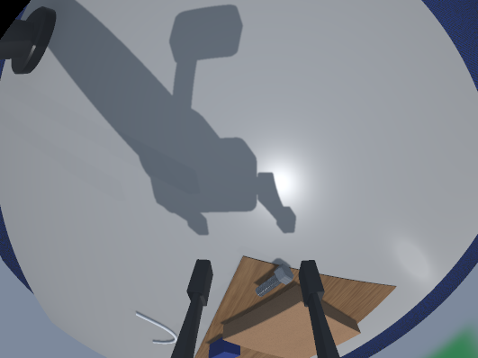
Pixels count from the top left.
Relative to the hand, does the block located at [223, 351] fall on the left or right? Left.
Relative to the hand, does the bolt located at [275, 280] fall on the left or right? Right.
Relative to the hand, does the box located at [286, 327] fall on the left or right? Right.
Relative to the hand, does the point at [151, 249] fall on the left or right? Left.
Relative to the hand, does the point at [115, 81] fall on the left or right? Left.
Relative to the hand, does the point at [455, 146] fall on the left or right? Right.
